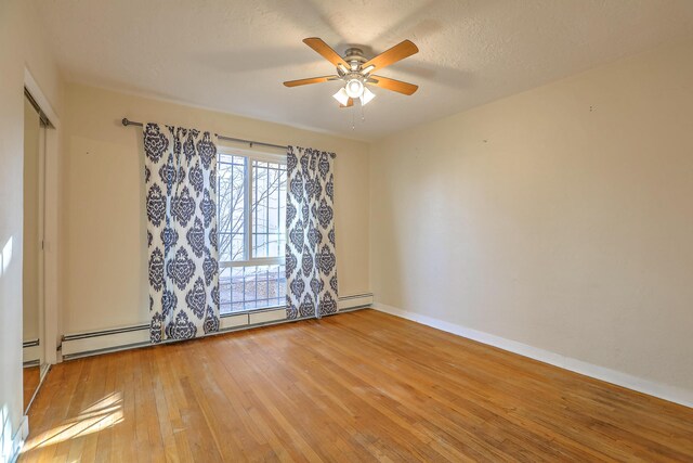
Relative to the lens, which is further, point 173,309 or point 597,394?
point 173,309

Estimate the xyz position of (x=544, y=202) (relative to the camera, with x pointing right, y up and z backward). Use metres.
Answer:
(1.81, 0.27, -2.97)

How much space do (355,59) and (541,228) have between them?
7.27 ft

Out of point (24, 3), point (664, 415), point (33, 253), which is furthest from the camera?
point (33, 253)

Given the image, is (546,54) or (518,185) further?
(518,185)

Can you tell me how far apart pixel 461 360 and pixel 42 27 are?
13.2 feet

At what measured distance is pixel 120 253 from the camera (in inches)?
123

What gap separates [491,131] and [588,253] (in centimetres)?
148

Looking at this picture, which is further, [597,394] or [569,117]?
[569,117]

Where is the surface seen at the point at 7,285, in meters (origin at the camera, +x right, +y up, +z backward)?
(-1.64, -0.26, -1.56)

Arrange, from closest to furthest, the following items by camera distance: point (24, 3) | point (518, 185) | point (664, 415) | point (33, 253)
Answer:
point (24, 3) → point (664, 415) → point (33, 253) → point (518, 185)

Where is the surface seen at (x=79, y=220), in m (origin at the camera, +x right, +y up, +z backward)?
(-2.44, 0.10, -2.95)

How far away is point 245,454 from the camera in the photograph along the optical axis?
66.9 inches

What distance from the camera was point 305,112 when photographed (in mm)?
3641

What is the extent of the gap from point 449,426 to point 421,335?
5.52 feet

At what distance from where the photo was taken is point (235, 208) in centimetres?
383

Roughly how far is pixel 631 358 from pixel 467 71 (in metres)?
2.58

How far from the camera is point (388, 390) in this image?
239 centimetres

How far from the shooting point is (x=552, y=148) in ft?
9.51

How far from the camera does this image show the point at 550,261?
9.61 feet

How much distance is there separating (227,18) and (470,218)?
286 centimetres

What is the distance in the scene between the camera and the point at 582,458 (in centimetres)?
170

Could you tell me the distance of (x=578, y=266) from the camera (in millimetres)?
2750
